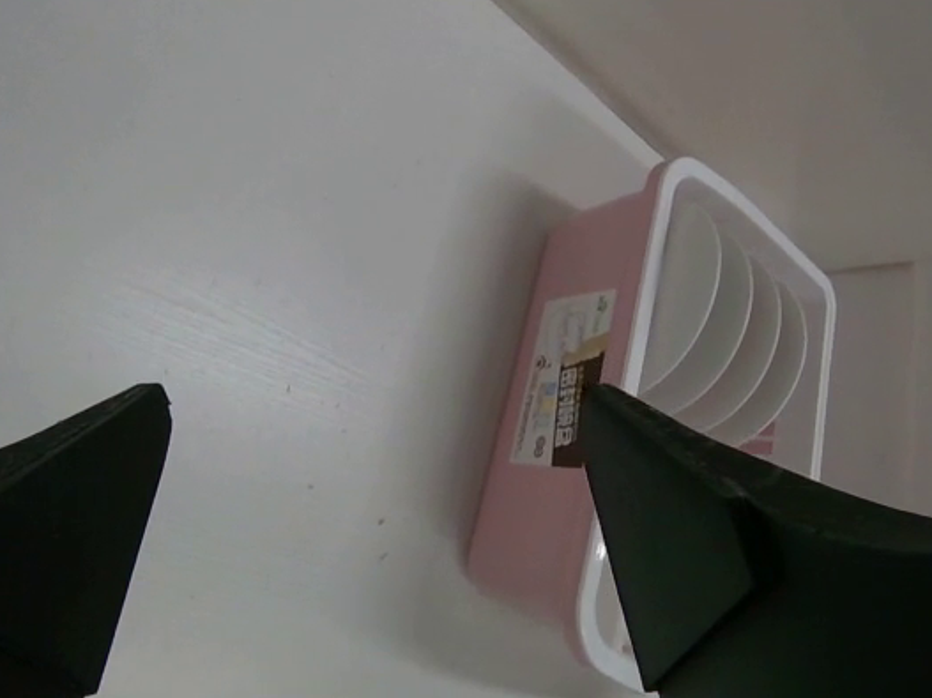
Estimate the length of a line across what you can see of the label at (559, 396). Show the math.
Actual size ≈ 14.7 cm
Endpoints: (546, 465), (580, 295)
Apparent size = √((580 − 546)² + (465 − 295)²) = 173 px
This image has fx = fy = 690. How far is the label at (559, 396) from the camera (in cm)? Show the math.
Distance from the camera = focal length × actual size ÷ apparent size = 690 × 14.7 ÷ 173 = 58.6 cm
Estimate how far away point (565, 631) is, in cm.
45.8
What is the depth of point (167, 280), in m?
0.450
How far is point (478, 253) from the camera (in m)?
0.615
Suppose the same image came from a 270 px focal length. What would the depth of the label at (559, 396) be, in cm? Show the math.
Distance from the camera = focal length × actual size ÷ apparent size = 270 × 14.7 ÷ 173 = 22.9 cm
